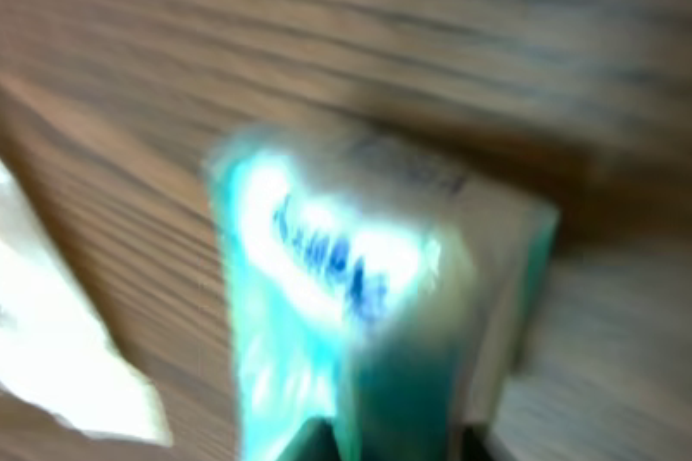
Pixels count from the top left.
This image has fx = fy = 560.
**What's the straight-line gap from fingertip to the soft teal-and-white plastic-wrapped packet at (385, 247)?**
3.5 cm.

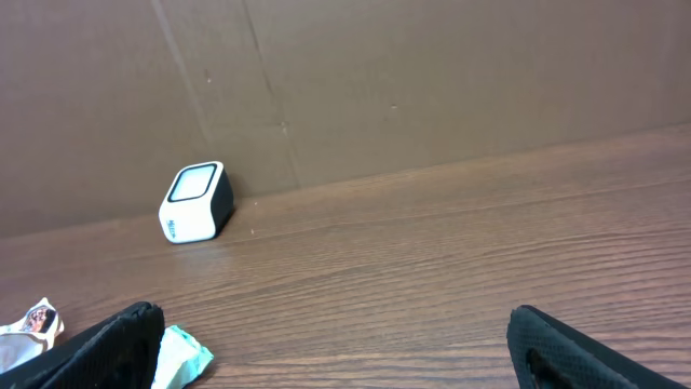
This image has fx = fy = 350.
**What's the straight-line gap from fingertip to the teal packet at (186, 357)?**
27.2 cm.

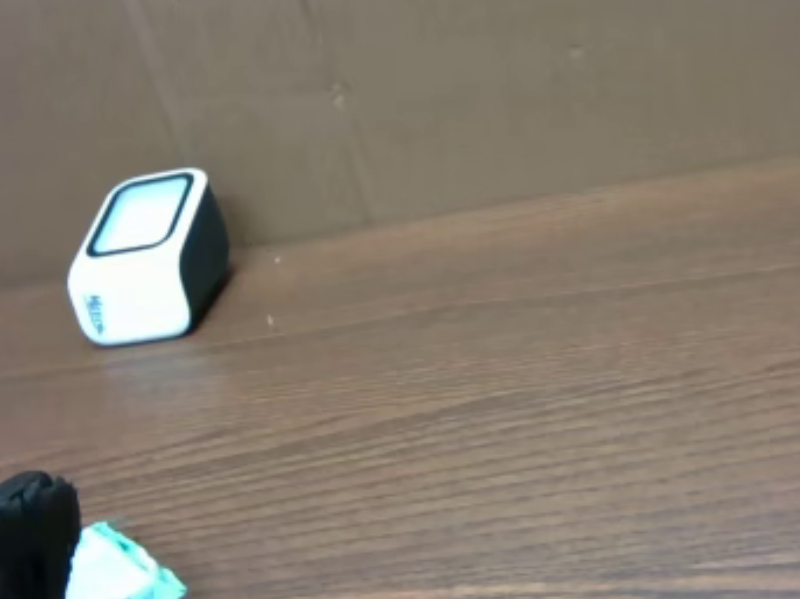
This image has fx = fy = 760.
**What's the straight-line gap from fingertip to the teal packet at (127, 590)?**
27.2 cm.

